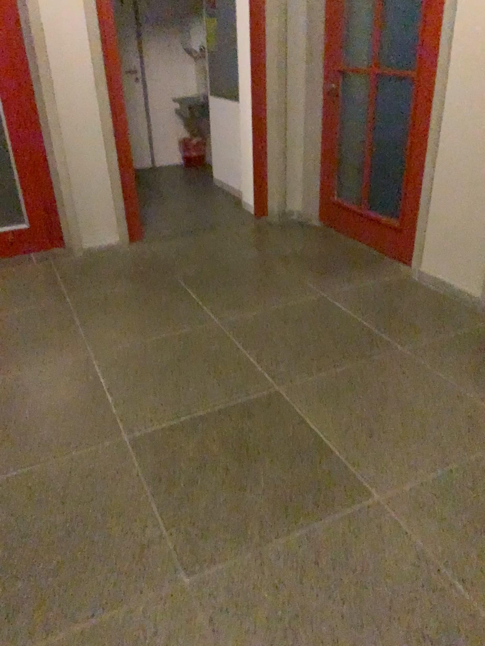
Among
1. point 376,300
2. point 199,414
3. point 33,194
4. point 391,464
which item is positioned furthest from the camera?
point 33,194

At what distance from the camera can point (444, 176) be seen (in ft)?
9.45

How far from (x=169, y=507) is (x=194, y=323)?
124cm

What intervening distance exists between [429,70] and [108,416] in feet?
8.03

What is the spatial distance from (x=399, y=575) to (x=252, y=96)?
3.50m

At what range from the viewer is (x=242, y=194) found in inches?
178

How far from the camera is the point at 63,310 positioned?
3064 mm

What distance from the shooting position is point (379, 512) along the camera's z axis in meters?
1.72

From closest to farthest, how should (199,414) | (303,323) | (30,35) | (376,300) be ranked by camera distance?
1. (199,414)
2. (303,323)
3. (376,300)
4. (30,35)

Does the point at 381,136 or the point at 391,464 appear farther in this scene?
the point at 381,136

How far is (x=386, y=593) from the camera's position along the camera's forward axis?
147 centimetres

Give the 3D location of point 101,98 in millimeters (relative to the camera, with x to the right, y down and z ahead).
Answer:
(-904, -1403, 3467)

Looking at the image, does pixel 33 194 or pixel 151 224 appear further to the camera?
pixel 151 224

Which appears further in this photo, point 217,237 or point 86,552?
point 217,237

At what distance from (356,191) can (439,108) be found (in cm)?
99

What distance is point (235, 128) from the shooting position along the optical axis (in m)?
4.52

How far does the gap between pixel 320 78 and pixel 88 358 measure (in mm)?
2686

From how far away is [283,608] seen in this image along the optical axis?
1446 millimetres

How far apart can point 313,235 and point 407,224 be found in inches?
34.5

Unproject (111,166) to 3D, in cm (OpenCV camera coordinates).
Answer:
(-89, -103, 370)

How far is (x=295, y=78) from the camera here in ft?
13.1

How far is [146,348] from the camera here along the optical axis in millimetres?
2654

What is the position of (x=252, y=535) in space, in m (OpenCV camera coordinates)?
(0.03, 0.67, 1.65)
